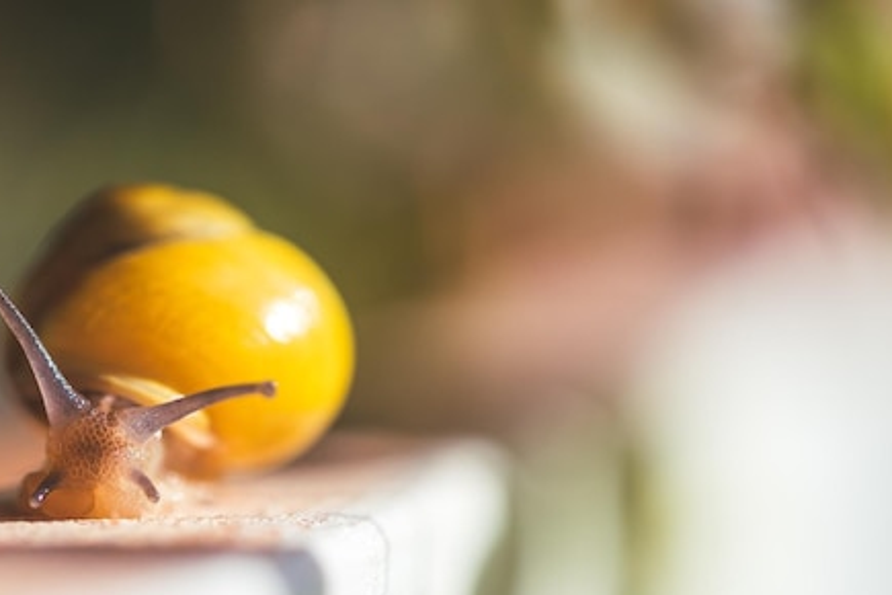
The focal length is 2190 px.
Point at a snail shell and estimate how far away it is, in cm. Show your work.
Pixel: (191, 325)
Edge pixels: (44, 255), (343, 399)
Size in pixels = √((343 − 44)² + (399 − 255)²) = 332 px
True size ≈ 1.9 cm
Depth = focal length × true size / size in pixels = 2190 × 1.9 / 332 = 12.5 cm
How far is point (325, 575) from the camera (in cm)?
10.2
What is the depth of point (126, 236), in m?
0.128
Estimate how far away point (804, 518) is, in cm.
16.7
